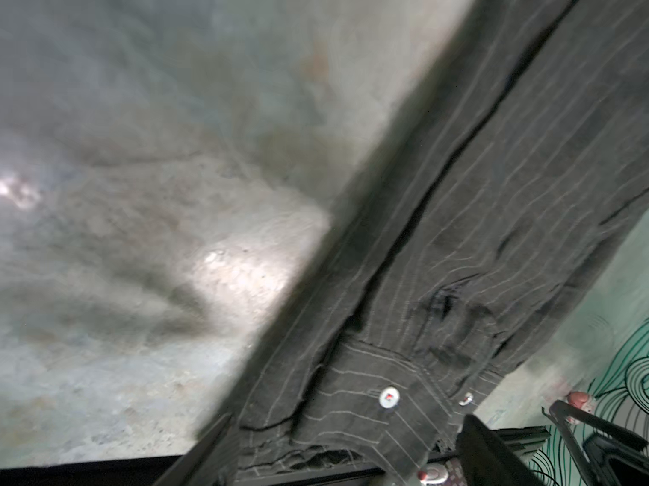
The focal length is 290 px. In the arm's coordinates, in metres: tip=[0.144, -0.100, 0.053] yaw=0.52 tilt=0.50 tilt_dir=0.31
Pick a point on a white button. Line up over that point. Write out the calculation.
White button: at (390, 396)
Going straight down, the gripper lands at: (306, 350)
Offset right in the image ≈ 0.044 m
Offset up in the image ≈ -0.052 m
Image right, in the arm's axes = (cos(yaw), sin(yaw)) = (cos(0.52), sin(0.52)) = (0.868, 0.497)
Image up, in the arm's axes = (-sin(yaw), cos(yaw)) = (-0.497, 0.868)
Move = offset right × image right + offset up × image up = 0.044 × (0.868, 0.497) + (-0.052) × (-0.497, 0.868) = (0.064, -0.023) m
New position = tip + move = (0.144, -0.100) + (0.064, -0.023) = (0.208, -0.123) m
Distance to move = √(0.064² + (-0.023)²) = 0.068 m
Lined up before the move (within 0.02 m)? 0.068 ≥ 0.02, so no
